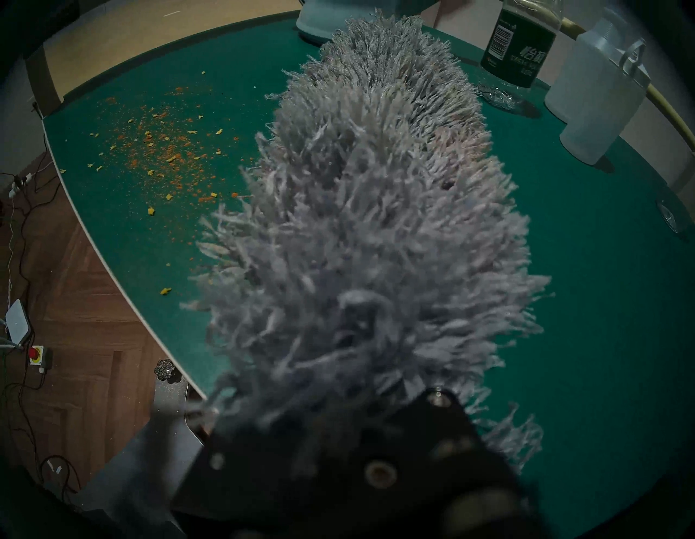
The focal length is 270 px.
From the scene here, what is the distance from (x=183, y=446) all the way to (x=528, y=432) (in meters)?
0.80

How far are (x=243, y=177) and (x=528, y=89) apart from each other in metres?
0.31

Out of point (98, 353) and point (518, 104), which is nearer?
point (518, 104)

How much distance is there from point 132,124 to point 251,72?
0.404 ft

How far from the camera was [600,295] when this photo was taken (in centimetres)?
14.7

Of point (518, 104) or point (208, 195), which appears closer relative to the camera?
point (208, 195)

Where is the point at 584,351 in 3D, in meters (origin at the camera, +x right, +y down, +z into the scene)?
(0.135, 0.047, 0.126)

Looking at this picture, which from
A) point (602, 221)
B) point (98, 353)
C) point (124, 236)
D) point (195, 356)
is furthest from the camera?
point (98, 353)

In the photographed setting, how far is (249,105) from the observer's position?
20.0 cm

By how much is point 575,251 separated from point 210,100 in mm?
304

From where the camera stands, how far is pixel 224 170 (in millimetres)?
160

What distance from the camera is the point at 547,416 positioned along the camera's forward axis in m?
0.11

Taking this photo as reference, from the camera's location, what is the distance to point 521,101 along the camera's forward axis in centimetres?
25.5

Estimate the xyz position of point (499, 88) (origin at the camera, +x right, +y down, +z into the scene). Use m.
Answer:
(0.166, -0.191, 0.244)

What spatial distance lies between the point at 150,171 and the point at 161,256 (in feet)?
0.23

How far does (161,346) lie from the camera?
10.6 centimetres

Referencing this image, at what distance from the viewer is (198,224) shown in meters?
0.14

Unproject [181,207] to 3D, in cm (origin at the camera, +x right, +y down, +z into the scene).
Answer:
(-9.2, -3.5, 14.2)

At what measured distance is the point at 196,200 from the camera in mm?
146

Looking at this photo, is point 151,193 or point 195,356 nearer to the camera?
point 195,356

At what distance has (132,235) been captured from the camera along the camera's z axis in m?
0.13

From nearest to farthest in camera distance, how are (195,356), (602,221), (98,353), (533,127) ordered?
(195,356) < (602,221) < (533,127) < (98,353)

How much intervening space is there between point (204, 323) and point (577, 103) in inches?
16.89
